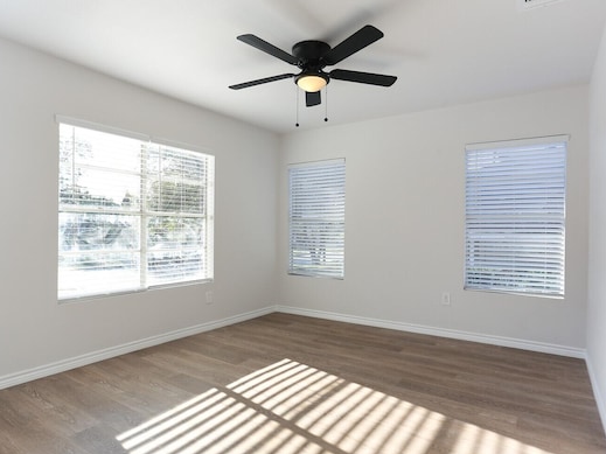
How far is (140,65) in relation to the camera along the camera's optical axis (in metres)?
3.34

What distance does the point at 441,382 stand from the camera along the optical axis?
3.07 m

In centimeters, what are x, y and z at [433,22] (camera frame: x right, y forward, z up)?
(92, 258, 145)

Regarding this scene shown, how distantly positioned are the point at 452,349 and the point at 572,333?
1163 mm

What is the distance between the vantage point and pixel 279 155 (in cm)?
577

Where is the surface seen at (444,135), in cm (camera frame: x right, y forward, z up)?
(168, 437, 108)

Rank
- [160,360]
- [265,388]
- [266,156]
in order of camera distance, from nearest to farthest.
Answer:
[265,388]
[160,360]
[266,156]

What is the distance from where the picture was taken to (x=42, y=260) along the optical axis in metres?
3.14

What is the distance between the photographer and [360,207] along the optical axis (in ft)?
16.4

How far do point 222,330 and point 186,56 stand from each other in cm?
310

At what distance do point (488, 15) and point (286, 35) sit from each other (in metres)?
1.42

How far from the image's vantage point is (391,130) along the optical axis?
186 inches

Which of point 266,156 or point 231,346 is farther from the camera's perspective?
point 266,156

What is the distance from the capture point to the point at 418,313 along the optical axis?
4.53 m

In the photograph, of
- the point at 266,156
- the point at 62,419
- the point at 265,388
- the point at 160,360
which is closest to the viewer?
the point at 62,419

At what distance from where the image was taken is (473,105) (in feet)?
13.7

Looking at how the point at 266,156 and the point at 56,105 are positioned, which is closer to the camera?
the point at 56,105

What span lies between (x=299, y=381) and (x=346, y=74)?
249 centimetres

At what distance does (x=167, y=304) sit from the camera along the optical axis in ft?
13.7

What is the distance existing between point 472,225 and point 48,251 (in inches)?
167

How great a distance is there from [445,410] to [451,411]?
38 millimetres

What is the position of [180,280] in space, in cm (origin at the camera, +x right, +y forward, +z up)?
(-144, 439, -63)

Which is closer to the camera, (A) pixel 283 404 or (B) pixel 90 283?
(A) pixel 283 404
